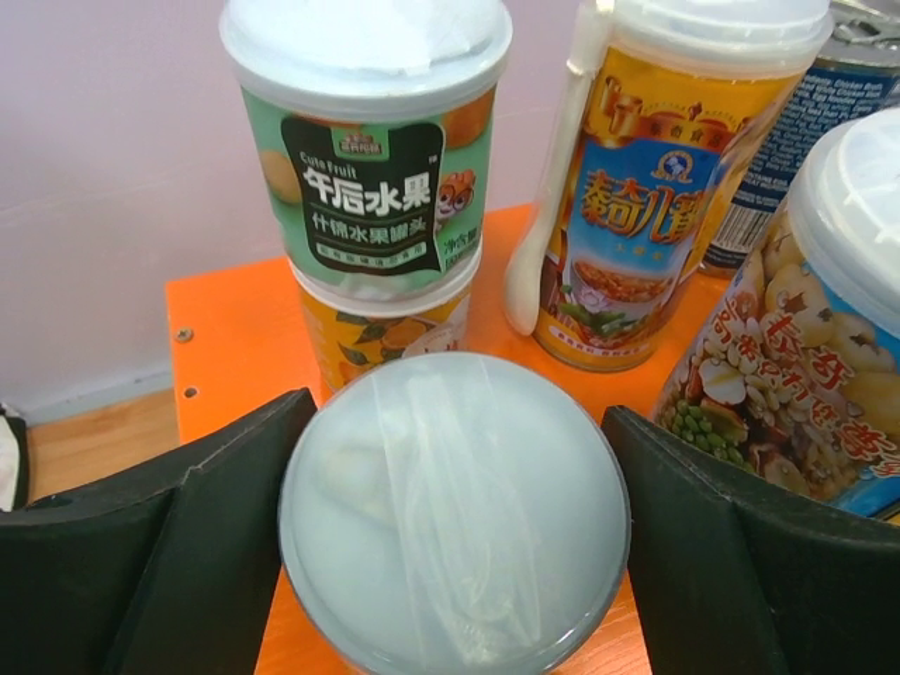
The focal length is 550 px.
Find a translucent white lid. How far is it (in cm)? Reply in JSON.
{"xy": [454, 523], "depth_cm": 11.0}
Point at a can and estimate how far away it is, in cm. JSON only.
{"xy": [851, 83], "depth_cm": 20.3}
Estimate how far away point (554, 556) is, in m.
0.11
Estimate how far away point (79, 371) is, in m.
0.60
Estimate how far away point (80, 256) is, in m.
0.51
